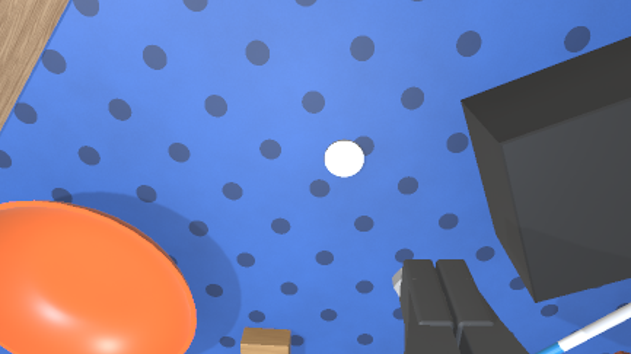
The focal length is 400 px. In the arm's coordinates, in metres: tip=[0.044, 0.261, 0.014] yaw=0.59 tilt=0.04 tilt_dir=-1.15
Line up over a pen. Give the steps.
Pen: at (611, 319)
Going straight down, the gripper lands at: (395, 153)
Error right in the picture ≈ 0.142 m
Error up in the picture ≈ -0.110 m
Picture right, in the arm's axes = (cos(yaw), sin(yaw)) = (cos(0.59), sin(0.59)) = (0.831, 0.556)
Picture up, in the arm's axes = (-sin(yaw), cos(yaw)) = (-0.556, 0.831)
Move = error right × picture right + error up × picture up = 0.142 × (0.831, 0.556) + (-0.110) × (-0.556, 0.831) = (0.179, -0.012) m
Target = tip + move = (0.044, 0.261) + (0.179, -0.012) = (0.223, 0.249) m
Length of the move = √(0.179² + (-0.012)²) = 0.179 m
Lined up to begin with (within 0.02 m)? 0.179 ≥ 0.02, so no
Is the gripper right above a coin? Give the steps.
Coin: at (344, 158)
Going straight down, the gripper lands at: (395, 153)
Error right in the picture ≈ -0.026 m
Error up in the picture ≈ -0.002 m
Picture right, in the arm's axes = (cos(yaw), sin(yaw)) = (cos(0.59), sin(0.59)) = (0.831, 0.556)
Picture up, in the arm's axes = (-sin(yaw), cos(yaw)) = (-0.556, 0.831)
Move = error right × picture right + error up × picture up = -0.026 × (0.831, 0.556) + (-0.002) × (-0.556, 0.831) = (-0.020, -0.016) m
Target = tip + move = (0.044, 0.261) + (-0.020, -0.016) = (0.024, 0.245) m
Length of the move = √((-0.020)² + (-0.016)²) = 0.026 m
Lined up (within 0.02 m)? 0.026 ≥ 0.02, so no
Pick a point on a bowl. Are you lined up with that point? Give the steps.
Bowl: at (75, 290)
Going straight down, the gripper lands at: (395, 153)
Error right in the picture ≈ -0.191 m
Error up in the picture ≈ -0.091 m
Picture right, in the arm's axes = (cos(yaw), sin(yaw)) = (cos(0.59), sin(0.59)) = (0.831, 0.556)
Picture up, in the arm's axes = (-sin(yaw), cos(yaw)) = (-0.556, 0.831)
Move = error right × picture right + error up × picture up = -0.191 × (0.831, 0.556) + (-0.091) × (-0.556, 0.831) = (-0.108, -0.182) m
Target = tip + move = (0.044, 0.261) + (-0.108, -0.182) = (-0.064, 0.079) m
Length of the move = √((-0.108)² + (-0.182)²) = 0.212 m
Lined up (within 0.02 m)? 0.212 ≥ 0.02, so no
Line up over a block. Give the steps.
Block: at (265, 350)
Going straight down, the gripper lands at: (395, 153)
Error right in the picture ≈ -0.075 m
Error up in the picture ≈ -0.132 m
Picture right, in the arm's axes = (cos(yaw), sin(yaw)) = (cos(0.59), sin(0.59)) = (0.831, 0.556)
Picture up, in the arm's axes = (-sin(yaw), cos(yaw)) = (-0.556, 0.831)
Move = error right × picture right + error up × picture up = -0.075 × (0.831, 0.556) + (-0.132) × (-0.556, 0.831) = (0.011, -0.151) m
Target = tip + move = (0.044, 0.261) + (0.011, -0.151) = (0.055, 0.110) m
Length of the move = √(0.011² + (-0.151)²) = 0.151 m
Lined up to begin with (within 0.02 m)? 0.151 ≥ 0.02, so no
